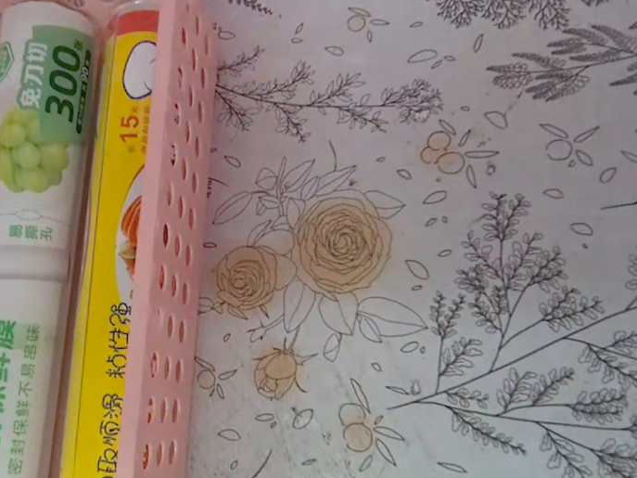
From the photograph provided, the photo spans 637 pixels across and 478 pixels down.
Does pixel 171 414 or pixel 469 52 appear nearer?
pixel 171 414

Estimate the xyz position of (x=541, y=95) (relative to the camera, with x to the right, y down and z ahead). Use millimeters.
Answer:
(82, -51, 279)

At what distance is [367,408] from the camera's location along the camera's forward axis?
0.836 feet

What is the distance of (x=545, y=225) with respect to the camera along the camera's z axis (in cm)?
26.6

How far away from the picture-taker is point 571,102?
27.7cm

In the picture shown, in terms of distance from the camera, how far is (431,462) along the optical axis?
0.814ft

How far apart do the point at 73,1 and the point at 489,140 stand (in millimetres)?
184

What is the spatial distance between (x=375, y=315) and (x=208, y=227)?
80 millimetres

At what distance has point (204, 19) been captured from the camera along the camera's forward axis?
263mm

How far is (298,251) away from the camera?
27.3 cm

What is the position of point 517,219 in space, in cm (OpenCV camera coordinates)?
(7.1, -0.6, 26.8)

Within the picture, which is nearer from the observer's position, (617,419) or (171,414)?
(171,414)

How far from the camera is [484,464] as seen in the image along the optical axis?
0.247 metres

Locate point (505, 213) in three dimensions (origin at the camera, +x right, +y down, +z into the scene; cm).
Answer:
(6.7, -0.8, 26.9)

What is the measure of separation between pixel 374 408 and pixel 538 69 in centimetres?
14.0

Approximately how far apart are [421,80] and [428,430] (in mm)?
133

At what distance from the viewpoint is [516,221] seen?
26.8cm

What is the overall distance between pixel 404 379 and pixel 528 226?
7.1 centimetres

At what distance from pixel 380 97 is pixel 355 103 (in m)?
0.010

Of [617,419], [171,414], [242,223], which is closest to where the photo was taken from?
[171,414]

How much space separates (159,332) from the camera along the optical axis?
0.676ft

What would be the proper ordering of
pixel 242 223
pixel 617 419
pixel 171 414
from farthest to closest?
pixel 242 223 → pixel 617 419 → pixel 171 414

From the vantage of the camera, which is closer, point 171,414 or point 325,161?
point 171,414
